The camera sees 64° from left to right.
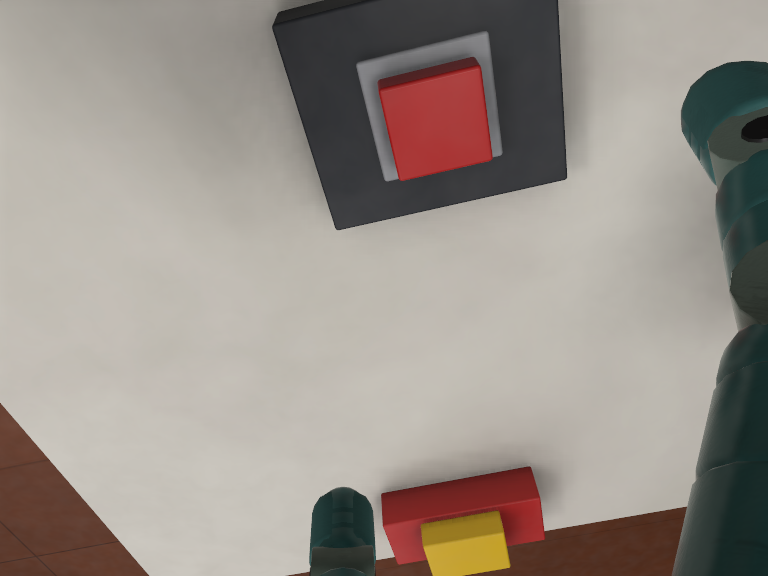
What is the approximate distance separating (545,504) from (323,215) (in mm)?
388

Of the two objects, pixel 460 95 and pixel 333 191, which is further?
pixel 333 191

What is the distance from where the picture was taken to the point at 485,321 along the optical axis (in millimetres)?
466

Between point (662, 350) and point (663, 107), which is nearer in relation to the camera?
point (663, 107)

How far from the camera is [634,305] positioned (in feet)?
1.523

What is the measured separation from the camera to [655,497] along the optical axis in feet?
2.001

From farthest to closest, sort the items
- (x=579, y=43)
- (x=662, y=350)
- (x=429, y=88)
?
(x=662, y=350) > (x=579, y=43) > (x=429, y=88)

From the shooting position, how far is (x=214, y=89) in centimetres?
35.4

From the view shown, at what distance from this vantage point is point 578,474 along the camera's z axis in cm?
58.2

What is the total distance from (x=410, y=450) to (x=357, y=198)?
274 mm

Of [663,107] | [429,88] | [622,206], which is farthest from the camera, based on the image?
[622,206]

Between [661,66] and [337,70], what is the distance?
0.630 ft

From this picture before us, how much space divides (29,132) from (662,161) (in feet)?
1.287

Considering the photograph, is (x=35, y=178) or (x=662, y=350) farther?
(x=662, y=350)

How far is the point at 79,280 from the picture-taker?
426 mm

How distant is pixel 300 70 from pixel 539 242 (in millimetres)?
203

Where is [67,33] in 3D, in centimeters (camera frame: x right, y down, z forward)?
(-17.2, -13.8, 33.3)

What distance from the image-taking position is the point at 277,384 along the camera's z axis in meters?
0.494

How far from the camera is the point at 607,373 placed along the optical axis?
50.5cm

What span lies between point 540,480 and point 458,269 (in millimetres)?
265

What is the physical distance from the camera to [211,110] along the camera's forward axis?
0.361m

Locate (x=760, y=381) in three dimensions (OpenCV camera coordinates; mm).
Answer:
(39, 10, 63)

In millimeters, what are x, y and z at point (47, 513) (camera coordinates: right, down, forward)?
(-971, 650, 1763)
